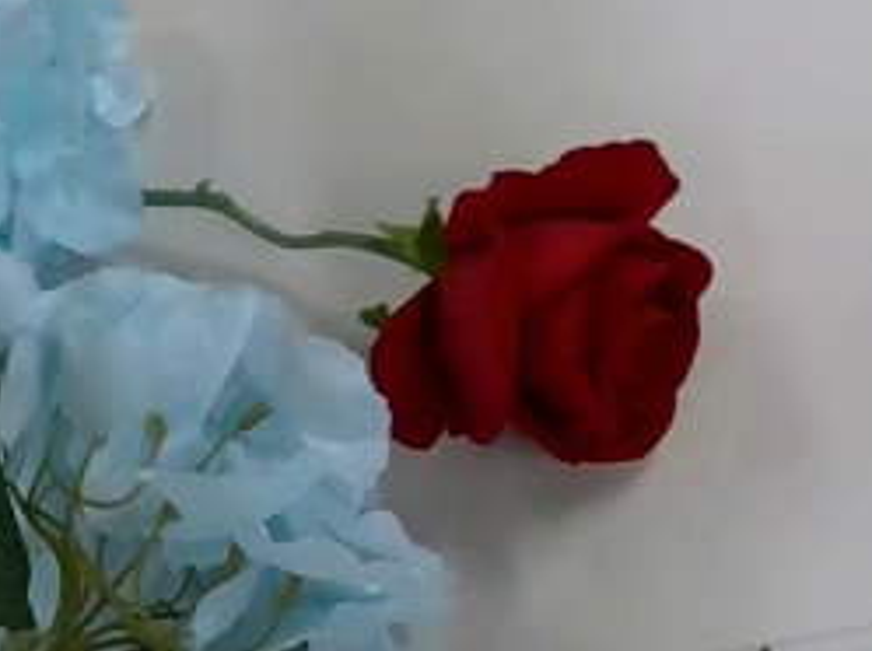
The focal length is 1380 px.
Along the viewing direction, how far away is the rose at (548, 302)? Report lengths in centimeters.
33.2
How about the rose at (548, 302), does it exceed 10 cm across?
No.
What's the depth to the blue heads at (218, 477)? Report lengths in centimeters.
30.1
